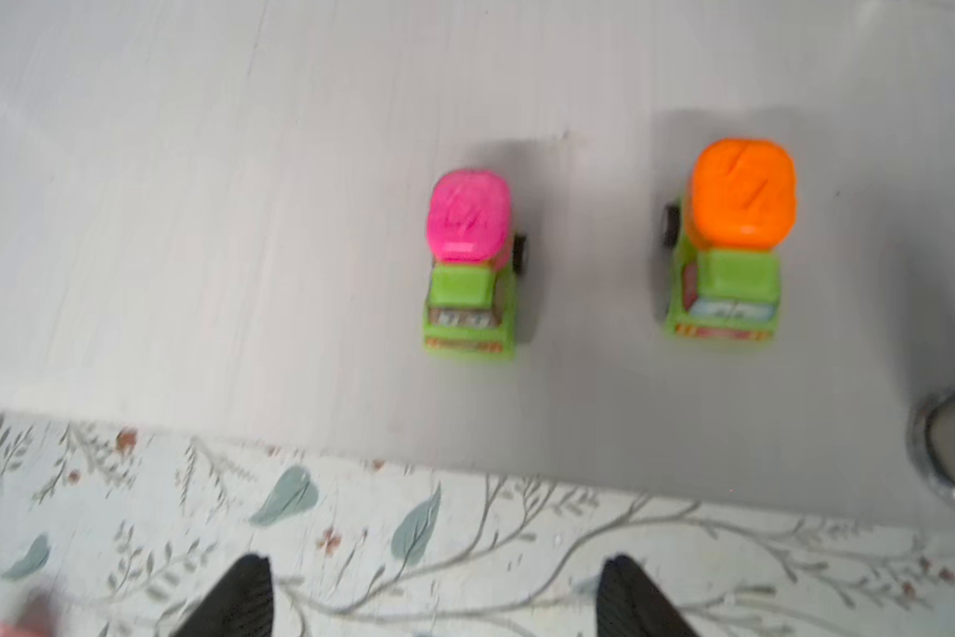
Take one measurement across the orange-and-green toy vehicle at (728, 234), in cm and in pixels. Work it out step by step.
Physical size ≈ 5.3 cm
Edges: (723, 339), (733, 139)
Size in pixels = √((733 − 723)² + (339 − 139)²) = 200 px
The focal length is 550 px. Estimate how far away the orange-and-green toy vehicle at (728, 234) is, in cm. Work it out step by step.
Distance from the camera = focal length × physical size ÷ size in pixels = 550 × 5.3 ÷ 200 = 14.6 cm
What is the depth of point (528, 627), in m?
0.212
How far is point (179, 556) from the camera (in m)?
0.247
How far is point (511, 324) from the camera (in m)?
0.171
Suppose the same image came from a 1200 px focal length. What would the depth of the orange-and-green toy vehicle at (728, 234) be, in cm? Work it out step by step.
Distance from the camera = focal length × physical size ÷ size in pixels = 1200 × 5.3 ÷ 200 = 31.8 cm
